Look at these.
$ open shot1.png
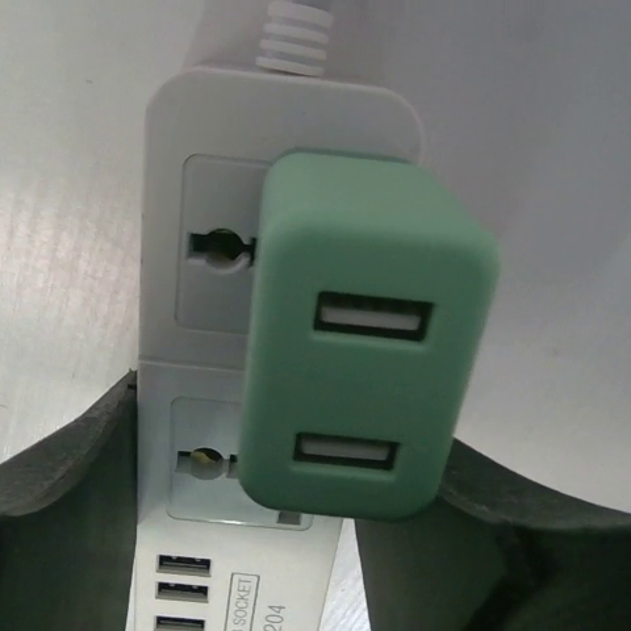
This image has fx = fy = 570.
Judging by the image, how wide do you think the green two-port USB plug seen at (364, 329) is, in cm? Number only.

2.8

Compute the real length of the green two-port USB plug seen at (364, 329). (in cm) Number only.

5.2

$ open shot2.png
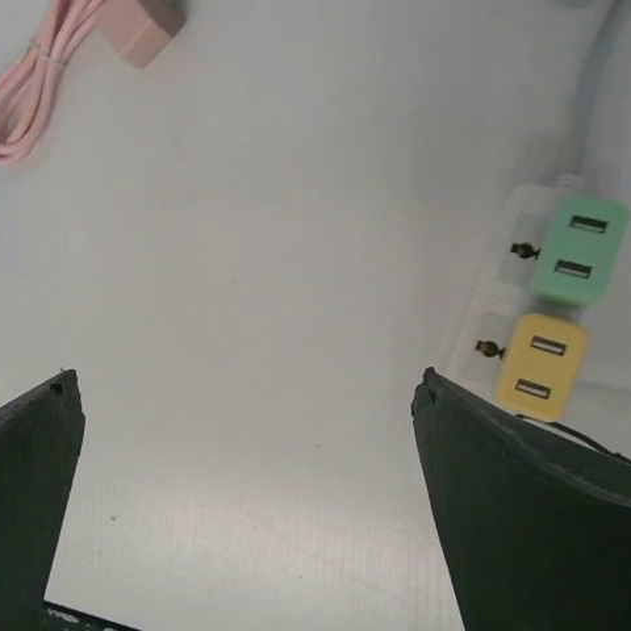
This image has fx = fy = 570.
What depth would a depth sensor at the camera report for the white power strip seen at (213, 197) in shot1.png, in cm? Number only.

9.2

